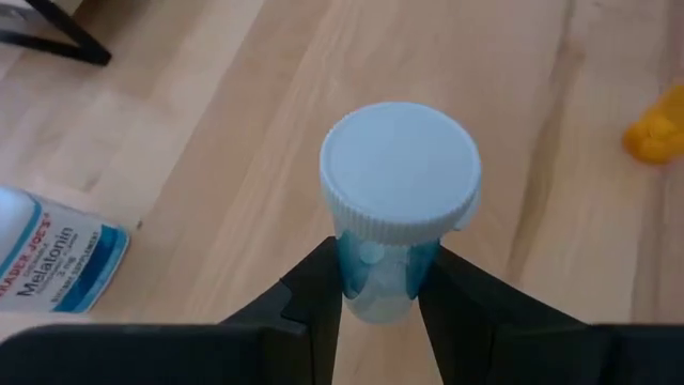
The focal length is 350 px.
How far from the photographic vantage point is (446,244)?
0.159m

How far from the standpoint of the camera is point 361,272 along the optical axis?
8.0 centimetres

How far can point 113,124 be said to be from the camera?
22.5 cm

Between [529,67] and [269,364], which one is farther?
[529,67]

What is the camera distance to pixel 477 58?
191mm

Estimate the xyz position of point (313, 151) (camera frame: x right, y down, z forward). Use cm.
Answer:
(-1.7, -2.5, 19.0)

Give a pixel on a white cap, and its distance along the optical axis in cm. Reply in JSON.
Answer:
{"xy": [399, 175], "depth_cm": 5.2}

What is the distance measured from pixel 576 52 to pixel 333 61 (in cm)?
13.2

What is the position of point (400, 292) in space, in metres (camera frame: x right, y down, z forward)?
(0.014, 0.025, 0.089)

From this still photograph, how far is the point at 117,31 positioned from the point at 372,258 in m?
0.293

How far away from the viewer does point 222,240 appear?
0.181 metres

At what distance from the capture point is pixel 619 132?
0.162 meters

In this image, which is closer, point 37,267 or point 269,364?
point 269,364

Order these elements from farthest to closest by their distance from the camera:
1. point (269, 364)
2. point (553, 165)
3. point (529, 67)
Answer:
point (529, 67) > point (553, 165) > point (269, 364)

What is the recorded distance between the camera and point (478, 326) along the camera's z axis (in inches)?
2.50

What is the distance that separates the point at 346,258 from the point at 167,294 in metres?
0.138

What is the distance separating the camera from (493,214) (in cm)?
16.0

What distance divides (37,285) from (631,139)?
27.2cm
